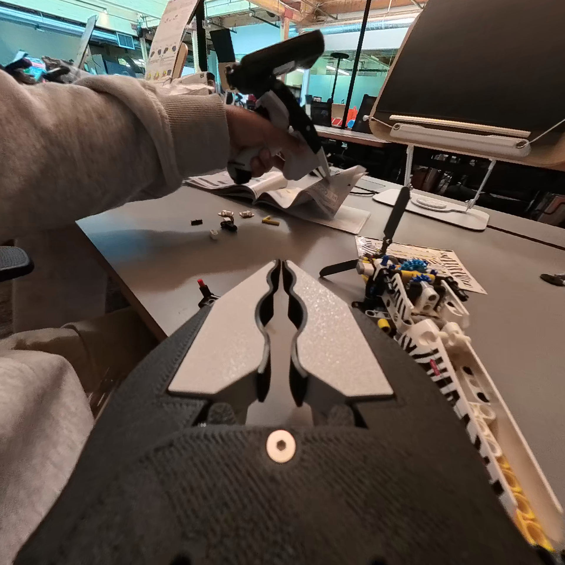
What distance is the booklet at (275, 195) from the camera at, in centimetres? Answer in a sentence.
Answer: Measured from the camera, the booklet at (275, 195) is 42.5 centimetres away.
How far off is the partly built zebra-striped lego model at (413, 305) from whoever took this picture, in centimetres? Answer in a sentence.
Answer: From the lens, the partly built zebra-striped lego model at (413, 305) is about 15.1 centimetres away.
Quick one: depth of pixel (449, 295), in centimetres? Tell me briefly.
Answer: The range from the camera to pixel (449, 295) is 16.2 centimetres.
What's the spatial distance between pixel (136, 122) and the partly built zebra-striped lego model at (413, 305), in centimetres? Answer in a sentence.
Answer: The partly built zebra-striped lego model at (413, 305) lies at a distance from pixel (136, 122) of about 29.6 centimetres.
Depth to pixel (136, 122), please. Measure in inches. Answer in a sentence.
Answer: Relative to the camera, pixel (136, 122) sits at a depth of 9.2 inches.
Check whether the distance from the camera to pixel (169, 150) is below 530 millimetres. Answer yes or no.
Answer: Yes.
